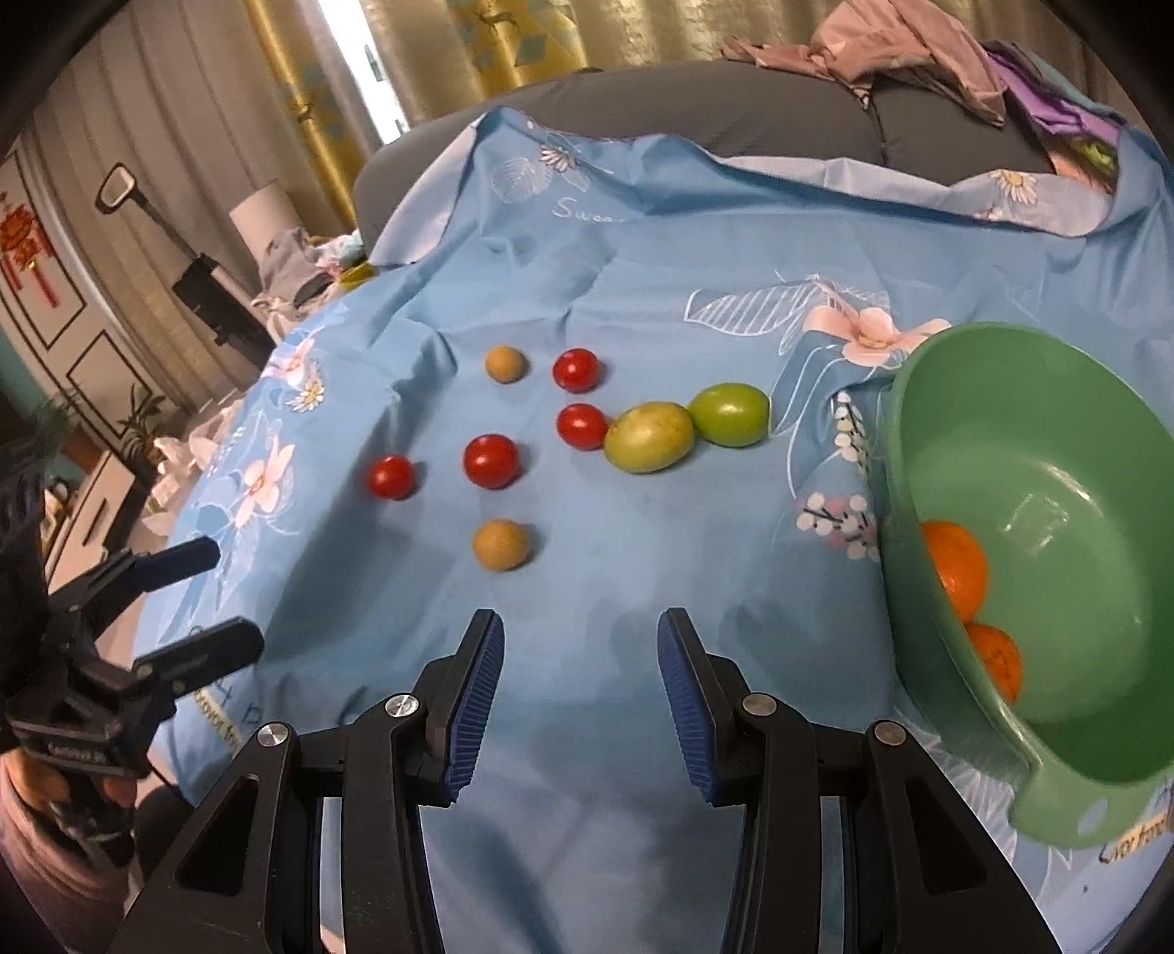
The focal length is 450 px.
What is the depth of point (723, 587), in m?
0.18
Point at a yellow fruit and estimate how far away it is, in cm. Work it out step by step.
Pixel: (503, 541)
Edges: (472, 545), (530, 545)
Apparent size = 530 - 472 = 58 px
True size ~ 2.8 cm
Distance = focal length * true size / apparent size = 450 * 2.8 / 58 = 21.7 cm
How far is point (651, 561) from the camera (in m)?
0.20
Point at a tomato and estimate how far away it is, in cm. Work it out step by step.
Pixel: (491, 455)
Edges: (463, 461), (519, 461)
Apparent size = 519 - 463 = 56 px
True size ~ 3.2 cm
Distance = focal length * true size / apparent size = 450 * 3.2 / 56 = 25.7 cm
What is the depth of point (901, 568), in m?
0.12
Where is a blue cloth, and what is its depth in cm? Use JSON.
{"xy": [695, 273], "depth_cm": 33.0}
